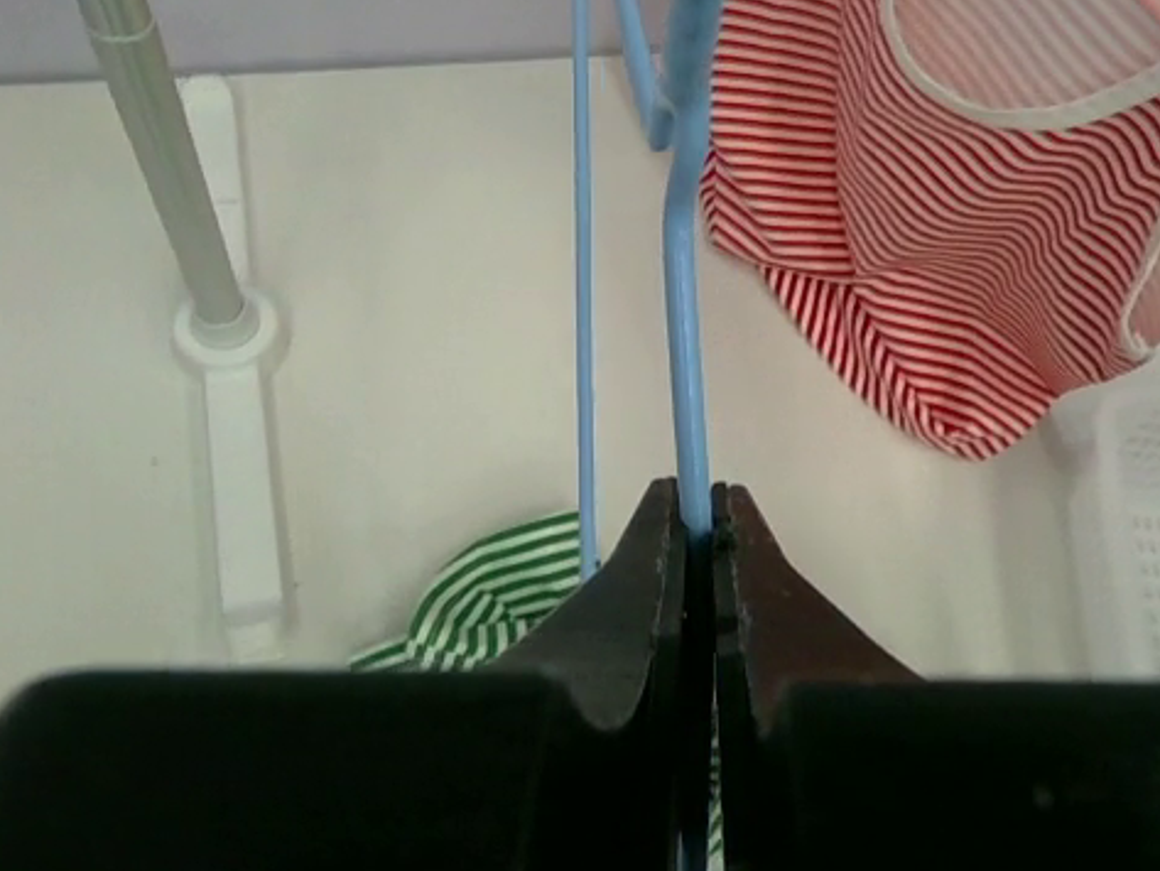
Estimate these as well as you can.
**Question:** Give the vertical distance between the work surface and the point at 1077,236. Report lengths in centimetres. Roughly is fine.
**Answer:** 20 centimeters

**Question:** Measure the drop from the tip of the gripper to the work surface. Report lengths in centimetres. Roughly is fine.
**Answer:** 41 centimeters

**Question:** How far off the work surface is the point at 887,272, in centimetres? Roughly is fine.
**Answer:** 7 centimeters

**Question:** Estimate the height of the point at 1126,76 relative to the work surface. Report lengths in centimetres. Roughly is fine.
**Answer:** 28 centimeters

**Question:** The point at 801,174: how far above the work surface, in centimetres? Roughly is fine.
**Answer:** 8 centimeters

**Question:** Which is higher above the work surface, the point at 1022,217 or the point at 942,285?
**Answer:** The point at 1022,217

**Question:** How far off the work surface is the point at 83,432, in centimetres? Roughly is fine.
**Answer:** 0 centimeters

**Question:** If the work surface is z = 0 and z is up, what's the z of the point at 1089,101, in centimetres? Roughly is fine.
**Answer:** 26 centimeters

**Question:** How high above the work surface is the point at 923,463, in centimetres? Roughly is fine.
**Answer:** 0 centimeters

